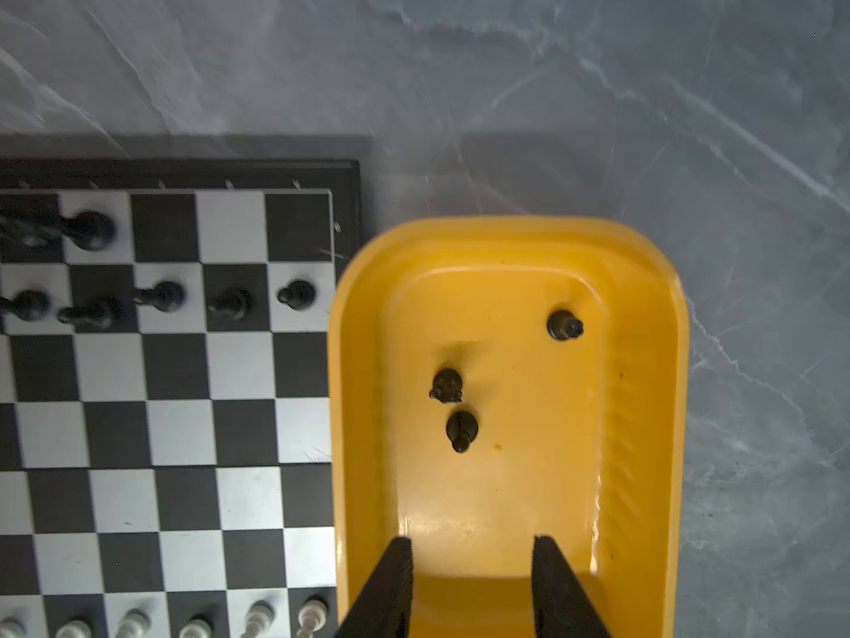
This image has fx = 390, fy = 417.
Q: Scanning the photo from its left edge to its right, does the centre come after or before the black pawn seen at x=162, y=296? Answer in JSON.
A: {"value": "after"}
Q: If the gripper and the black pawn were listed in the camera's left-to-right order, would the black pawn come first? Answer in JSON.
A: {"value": "yes"}
